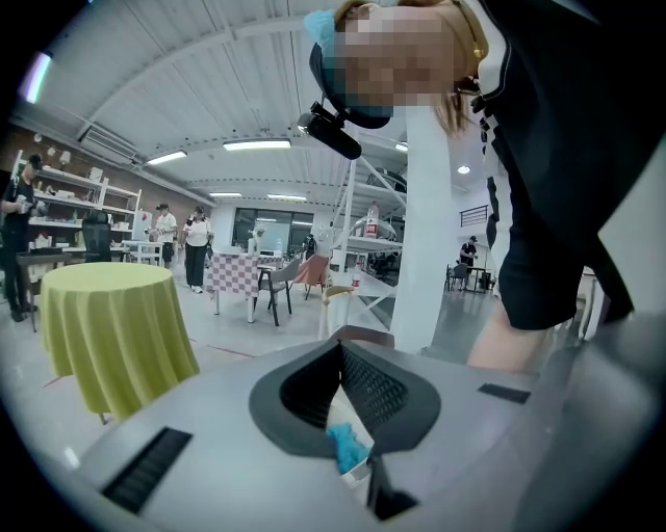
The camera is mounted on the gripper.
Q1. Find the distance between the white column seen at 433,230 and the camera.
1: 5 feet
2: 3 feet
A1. 2

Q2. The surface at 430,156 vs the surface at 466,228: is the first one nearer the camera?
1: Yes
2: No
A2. 1

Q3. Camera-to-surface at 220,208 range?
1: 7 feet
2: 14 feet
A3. 2

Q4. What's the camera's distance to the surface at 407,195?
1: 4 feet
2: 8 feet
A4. 1

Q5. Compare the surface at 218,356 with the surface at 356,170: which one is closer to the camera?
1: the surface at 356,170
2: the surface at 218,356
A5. 2

